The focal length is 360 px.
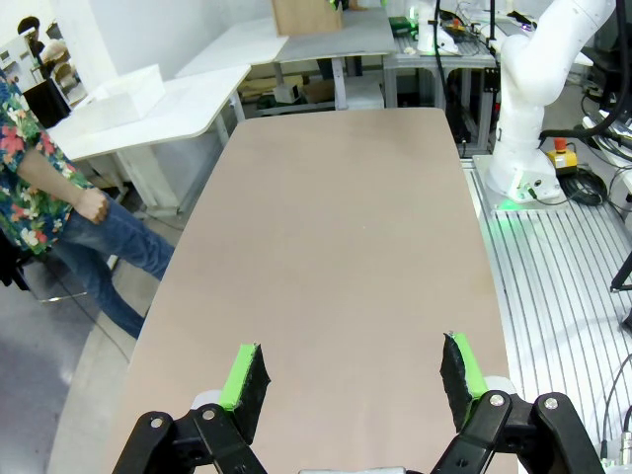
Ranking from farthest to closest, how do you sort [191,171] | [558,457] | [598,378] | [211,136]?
[211,136]
[191,171]
[598,378]
[558,457]

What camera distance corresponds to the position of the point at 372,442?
0.408 metres

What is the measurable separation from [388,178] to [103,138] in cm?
114.4

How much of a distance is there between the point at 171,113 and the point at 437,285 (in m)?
1.156

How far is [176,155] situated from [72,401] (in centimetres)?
160.5

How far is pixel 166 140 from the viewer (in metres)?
1.097

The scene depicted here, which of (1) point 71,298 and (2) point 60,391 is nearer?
(2) point 60,391

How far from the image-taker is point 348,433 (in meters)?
0.423

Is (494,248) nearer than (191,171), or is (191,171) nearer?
(494,248)

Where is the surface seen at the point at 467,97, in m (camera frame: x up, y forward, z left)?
(1.001, 2.155, -1.016)

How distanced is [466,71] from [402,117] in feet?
5.153

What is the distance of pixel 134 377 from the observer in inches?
20.14

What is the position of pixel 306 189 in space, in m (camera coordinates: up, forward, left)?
(0.119, 0.767, 0.025)

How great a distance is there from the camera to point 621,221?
73.9 centimetres

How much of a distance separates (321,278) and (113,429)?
43.3cm

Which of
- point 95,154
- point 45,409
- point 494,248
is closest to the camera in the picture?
point 494,248

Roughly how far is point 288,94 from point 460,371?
230.0 centimetres

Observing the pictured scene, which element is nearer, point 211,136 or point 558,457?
point 558,457

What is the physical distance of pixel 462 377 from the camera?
4.05 inches

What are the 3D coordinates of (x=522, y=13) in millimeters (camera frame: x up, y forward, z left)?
(2010, 2282, -1780)

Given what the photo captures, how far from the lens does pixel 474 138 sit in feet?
6.974

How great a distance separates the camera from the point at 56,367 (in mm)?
1549

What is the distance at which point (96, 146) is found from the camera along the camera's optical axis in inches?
46.52
